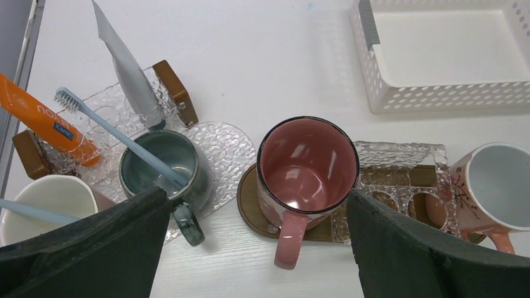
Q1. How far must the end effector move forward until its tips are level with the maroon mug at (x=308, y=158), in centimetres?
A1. Around 12.9 centimetres.

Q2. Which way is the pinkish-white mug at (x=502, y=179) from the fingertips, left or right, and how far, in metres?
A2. 0.242 metres right.

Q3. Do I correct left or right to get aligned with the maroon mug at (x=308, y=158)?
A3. Right.

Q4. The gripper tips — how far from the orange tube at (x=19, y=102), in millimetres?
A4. Around 253 millimetres.

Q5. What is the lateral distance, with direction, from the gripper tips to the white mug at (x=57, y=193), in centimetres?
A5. 19.4 centimetres left.

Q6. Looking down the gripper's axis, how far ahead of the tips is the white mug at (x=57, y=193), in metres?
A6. Around 0.071 metres.

